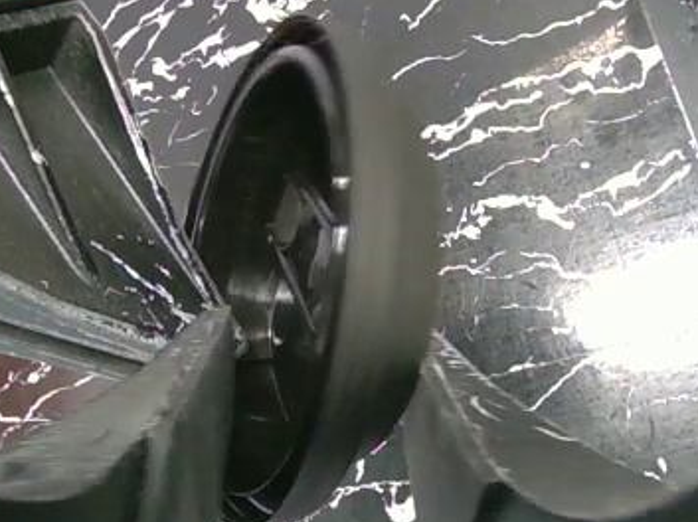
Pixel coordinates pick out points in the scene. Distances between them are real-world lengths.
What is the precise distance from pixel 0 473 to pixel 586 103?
0.39 metres

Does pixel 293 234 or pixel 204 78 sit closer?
pixel 293 234

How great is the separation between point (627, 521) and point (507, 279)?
37.1 centimetres

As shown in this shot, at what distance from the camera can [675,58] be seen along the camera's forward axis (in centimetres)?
40.7

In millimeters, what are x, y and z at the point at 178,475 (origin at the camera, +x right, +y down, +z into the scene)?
(-17, 21, 77)

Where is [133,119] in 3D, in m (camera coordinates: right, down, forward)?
(-0.045, -0.029, 0.158)

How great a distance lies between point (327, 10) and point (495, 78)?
0.382ft

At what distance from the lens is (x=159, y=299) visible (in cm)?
15.1

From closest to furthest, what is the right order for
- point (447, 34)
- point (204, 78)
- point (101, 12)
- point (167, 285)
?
point (167, 285) < point (447, 34) < point (204, 78) < point (101, 12)

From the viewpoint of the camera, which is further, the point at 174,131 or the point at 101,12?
the point at 101,12

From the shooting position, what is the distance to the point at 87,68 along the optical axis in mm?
155

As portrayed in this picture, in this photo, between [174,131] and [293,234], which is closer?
[293,234]

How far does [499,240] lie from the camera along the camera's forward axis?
1.354 feet

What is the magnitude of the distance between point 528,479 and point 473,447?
0.01 meters

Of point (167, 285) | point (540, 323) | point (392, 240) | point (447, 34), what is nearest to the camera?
point (392, 240)

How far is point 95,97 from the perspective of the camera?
0.16 metres

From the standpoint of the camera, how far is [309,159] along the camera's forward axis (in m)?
0.18

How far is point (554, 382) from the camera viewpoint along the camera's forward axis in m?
0.39

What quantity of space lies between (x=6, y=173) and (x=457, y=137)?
0.32 m

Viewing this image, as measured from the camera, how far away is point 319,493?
0.12m

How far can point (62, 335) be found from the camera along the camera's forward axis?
146 mm

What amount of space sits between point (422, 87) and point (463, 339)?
145mm

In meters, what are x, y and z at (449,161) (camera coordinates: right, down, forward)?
(0.056, -0.056, 0.429)
